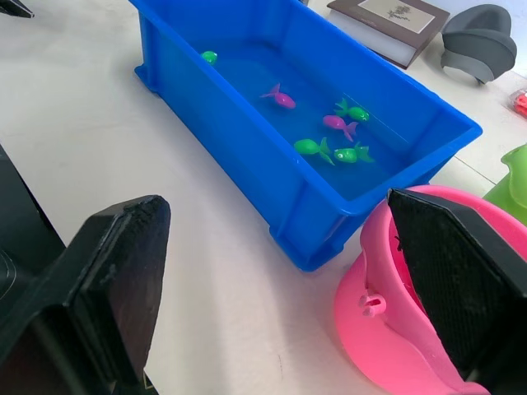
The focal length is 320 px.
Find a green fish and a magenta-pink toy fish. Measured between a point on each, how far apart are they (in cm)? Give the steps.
Green fish: pixel (357, 114), depth ~ 36.5 cm
Magenta-pink toy fish: pixel (332, 121), depth ~ 35.0 cm
Offset across the image ~ 3.4 cm
Depth offset = 36.5 - 35.0 = 1.5 cm
Straight-line distance = sqrt(offset across the image**2 + depth offset**2) = sqrt(3.4**2 + 1.5**2) = 3.7 cm
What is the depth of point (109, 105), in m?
0.317
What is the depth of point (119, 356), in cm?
6.3
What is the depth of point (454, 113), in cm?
30.6
